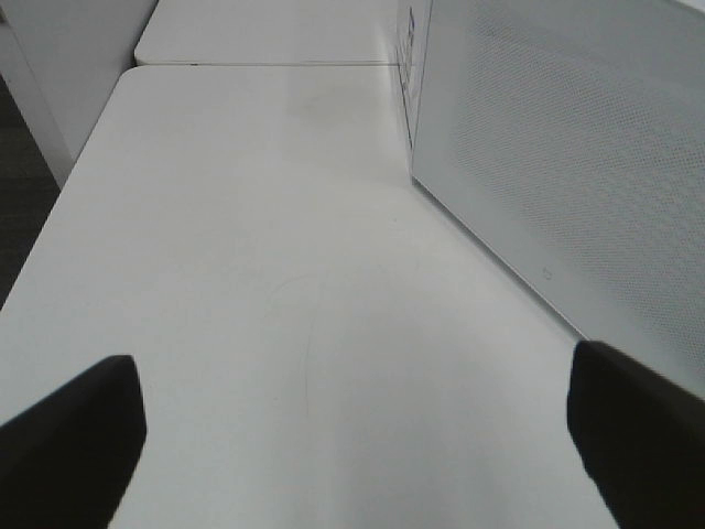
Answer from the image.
Input: what's the real distance pixel <216, 269> to pixel <173, 332>
[cm] Round it.
Output: 7 cm.
Input: Estimate the distance that separates pixel <619, 339> and pixel <393, 466>. [cm] Round it.
Output: 19 cm.
Input: Which is nearer to us in this shot, pixel <39, 356> or pixel <393, 466>?
Output: Pixel <393, 466>.
Input: What's the straight distance from pixel <226, 61> over to pixel <527, 477>? [cm] Round it.
Output: 61 cm.
Input: how about pixel <173, 332>, is it farther than 100 cm from the camera
(yes/no)
Output: No.
Input: How far away does pixel <226, 61> sit from the point where this was shot? [cm] Round it.
Output: 73 cm.
Input: Estimate how far from the lens pixel <619, 339> is. [cm] Round it.
Output: 40 cm.
